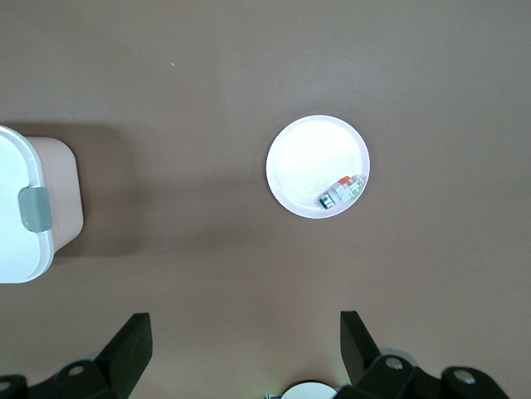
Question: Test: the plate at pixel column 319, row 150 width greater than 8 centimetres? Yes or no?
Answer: yes

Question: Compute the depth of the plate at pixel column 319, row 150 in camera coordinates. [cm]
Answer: Estimated at 58.0 centimetres.

